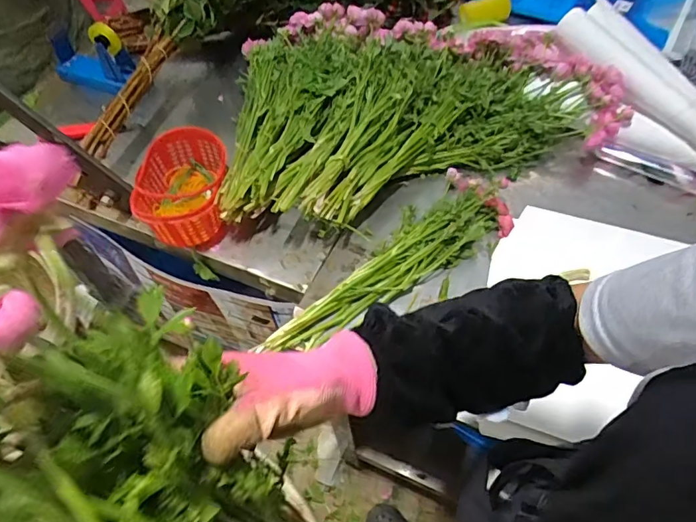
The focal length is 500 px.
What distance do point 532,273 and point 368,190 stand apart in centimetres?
32.9

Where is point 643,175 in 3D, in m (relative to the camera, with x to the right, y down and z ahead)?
(0.533, -0.154, 0.895)

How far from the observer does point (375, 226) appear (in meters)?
0.88

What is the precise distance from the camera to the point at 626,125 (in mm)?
889

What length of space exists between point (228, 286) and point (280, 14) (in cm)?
70.9

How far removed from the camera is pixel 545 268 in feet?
2.88

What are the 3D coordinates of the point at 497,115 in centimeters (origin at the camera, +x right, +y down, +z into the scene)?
(27.9, -27.1, 93.0)

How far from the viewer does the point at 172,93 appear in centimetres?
119.0

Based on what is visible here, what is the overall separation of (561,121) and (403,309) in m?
0.47

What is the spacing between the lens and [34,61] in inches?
45.57

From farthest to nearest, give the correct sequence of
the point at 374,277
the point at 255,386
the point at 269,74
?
the point at 269,74 > the point at 374,277 > the point at 255,386

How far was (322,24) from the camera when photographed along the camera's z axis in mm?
1148

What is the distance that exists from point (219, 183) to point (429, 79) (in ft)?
1.49

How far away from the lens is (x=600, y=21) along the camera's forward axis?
38.72 inches

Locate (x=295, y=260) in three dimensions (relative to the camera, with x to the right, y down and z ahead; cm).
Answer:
(-8.5, -0.1, 81.6)

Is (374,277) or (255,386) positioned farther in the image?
(374,277)

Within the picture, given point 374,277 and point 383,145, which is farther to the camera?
point 383,145

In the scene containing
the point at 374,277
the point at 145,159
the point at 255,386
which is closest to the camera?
the point at 255,386

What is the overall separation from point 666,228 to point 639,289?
0.61 m

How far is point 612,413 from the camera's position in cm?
58.5

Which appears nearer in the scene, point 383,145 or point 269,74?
point 383,145

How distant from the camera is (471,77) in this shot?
37.39 inches

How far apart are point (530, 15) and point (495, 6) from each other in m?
0.16
